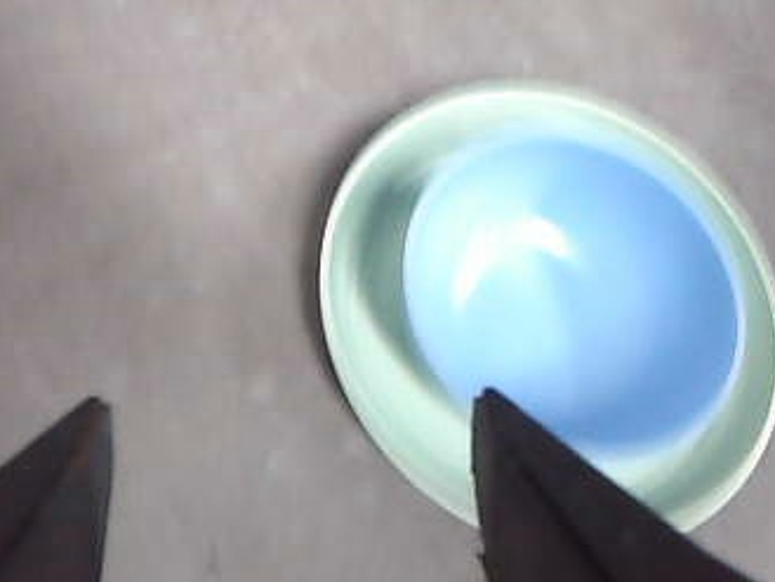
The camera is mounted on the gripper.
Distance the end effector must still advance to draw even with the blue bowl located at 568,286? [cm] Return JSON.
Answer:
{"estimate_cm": 31.7}
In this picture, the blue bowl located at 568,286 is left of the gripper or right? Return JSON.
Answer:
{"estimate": "right"}
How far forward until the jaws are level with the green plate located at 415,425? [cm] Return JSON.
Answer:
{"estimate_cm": 26.3}
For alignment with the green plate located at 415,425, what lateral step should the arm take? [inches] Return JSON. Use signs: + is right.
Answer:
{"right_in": 1.9}
